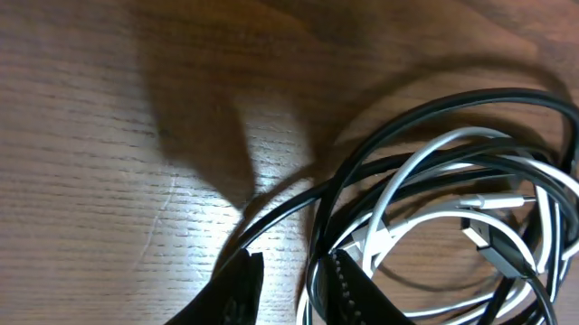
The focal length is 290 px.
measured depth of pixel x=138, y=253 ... 10.9 centimeters
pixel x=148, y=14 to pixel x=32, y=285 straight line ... 10.8 centimeters
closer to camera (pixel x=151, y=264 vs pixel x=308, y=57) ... pixel x=308, y=57
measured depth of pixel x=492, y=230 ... 11.8 centimeters
